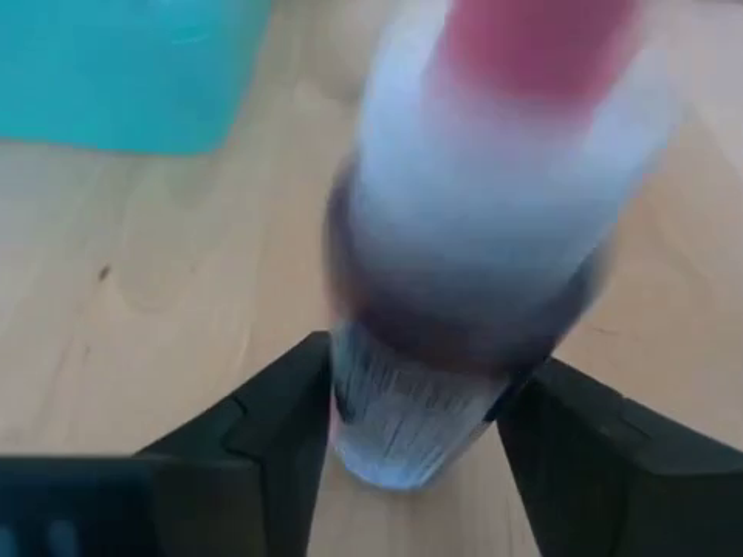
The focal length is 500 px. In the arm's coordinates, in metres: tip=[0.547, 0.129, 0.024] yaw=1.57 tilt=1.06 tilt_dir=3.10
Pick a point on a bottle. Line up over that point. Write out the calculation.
Bottle: pixel (519, 123)
Going straight down, the gripper lands at: (399, 412)
Error right in the picture ~ -0.002 m
Error up in the picture ~ -0.018 m (measured parallel to the ground, though from here the point appears above the landing spot)
Picture right, in the arm's axes = (cos(yaw), sin(yaw)) = (cos(1.57), sin(1.57)) = (0.001, 1.000)
Picture up, in the arm's axes = (-sin(yaw), cos(yaw)) = (-1.000, 0.001)
Move = error right * picture right + error up * picture up = -0.002 * (0.001, 1.000) + (-0.018) * (-1.000, 0.001) = (0.018, -0.002) m
New position = tip + move = (0.547, 0.129) + (0.018, -0.002) = (0.565, 0.127) m
Distance to move = sqrt(0.018**2 + (-0.002)**2) = 0.018 m
Already lined up (within 0.02 m)? 0.018 < 0.02, so yes
